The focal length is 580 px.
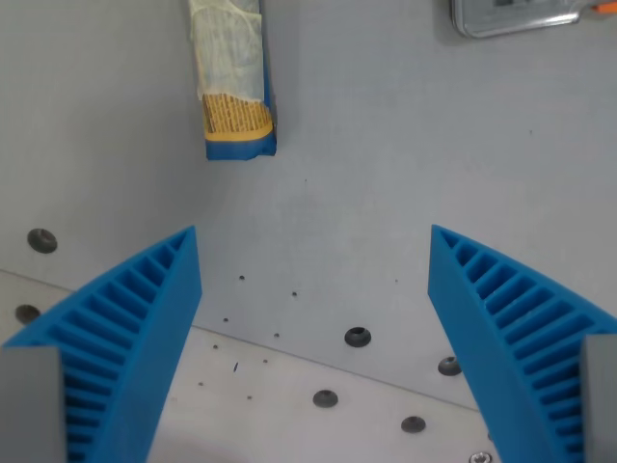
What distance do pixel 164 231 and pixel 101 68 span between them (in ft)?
0.33

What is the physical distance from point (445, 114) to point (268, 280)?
0.15m

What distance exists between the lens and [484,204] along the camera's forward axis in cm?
34.5

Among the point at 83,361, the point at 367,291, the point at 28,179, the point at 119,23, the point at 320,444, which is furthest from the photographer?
the point at 320,444

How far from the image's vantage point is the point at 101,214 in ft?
1.15

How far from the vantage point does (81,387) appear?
0.10 metres

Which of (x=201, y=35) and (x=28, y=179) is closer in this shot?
(x=201, y=35)

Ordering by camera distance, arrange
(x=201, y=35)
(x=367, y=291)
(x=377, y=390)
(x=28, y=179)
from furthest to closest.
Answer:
(x=377, y=390) > (x=367, y=291) > (x=28, y=179) > (x=201, y=35)

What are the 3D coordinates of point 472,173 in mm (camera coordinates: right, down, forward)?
(93, -37, 335)

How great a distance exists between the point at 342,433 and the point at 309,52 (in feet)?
0.92

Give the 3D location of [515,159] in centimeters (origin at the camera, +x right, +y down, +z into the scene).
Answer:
(11.5, -4.4, 33.0)

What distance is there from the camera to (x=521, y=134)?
0.32 m

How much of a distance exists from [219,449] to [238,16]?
323 millimetres

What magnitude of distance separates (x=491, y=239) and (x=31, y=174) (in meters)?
0.27

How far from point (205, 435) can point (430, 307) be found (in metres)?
0.20

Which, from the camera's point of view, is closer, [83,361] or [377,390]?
[83,361]

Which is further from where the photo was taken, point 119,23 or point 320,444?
point 320,444

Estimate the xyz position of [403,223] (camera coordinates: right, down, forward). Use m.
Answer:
(0.056, -0.009, 0.351)

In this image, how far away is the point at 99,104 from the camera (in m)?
0.32

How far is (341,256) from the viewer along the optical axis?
364 mm

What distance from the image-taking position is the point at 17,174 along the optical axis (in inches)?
13.33

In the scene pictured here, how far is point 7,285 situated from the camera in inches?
14.89

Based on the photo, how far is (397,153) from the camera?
1.080 ft
